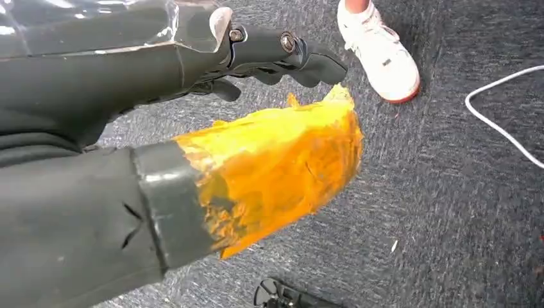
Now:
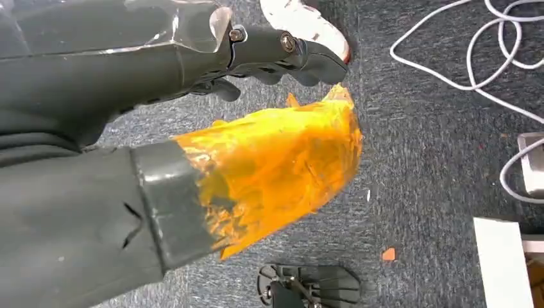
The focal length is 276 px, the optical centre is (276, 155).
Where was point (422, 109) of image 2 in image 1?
[483, 173]
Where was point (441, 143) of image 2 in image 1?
[494, 217]
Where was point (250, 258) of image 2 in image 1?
[255, 266]
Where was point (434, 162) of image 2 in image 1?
[479, 236]
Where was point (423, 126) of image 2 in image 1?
[478, 192]
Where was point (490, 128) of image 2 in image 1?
out of view
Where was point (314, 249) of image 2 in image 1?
[320, 280]
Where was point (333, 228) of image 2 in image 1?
[346, 266]
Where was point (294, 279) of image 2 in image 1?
[292, 305]
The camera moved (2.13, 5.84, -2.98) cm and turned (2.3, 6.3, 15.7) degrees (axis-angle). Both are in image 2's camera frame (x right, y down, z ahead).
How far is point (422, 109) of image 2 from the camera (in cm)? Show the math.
Same point in image 1: (483, 173)
Lens distortion: small
With the camera's turn undone = (483, 173) rotated by (-2.3, -6.3, -15.7) degrees = (438, 134)
Disparity in y = 134 - 109 = 25 px
Pixels from centre = 134 - 155 = -21 px
Depth = (focal length * move down - pixels from centre * move ahead) / disparity = (276 * 5.84 - (-21) * (-2.98)) / 25 = (1611.84 - 62.58) / 25 = 1549.26 / 25 = 62.0 cm
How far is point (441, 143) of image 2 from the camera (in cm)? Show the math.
Same point in image 1: (494, 217)
Lens distortion: small
With the camera's turn undone = (494, 217) rotated by (-2.3, -6.3, -15.7) degrees = (459, 170)
Disparity in y = 170 - 143 = 27 px
Pixels from centre = 170 - 155 = 15 px
Depth = (focal length * move down - pixels from centre * move ahead) / disparity = (276 * 5.84 - 15 * (-2.98)) / 27 = (1611.84 - (-44.7)) / 27 = 1656.54 / 27 = 61.4 cm
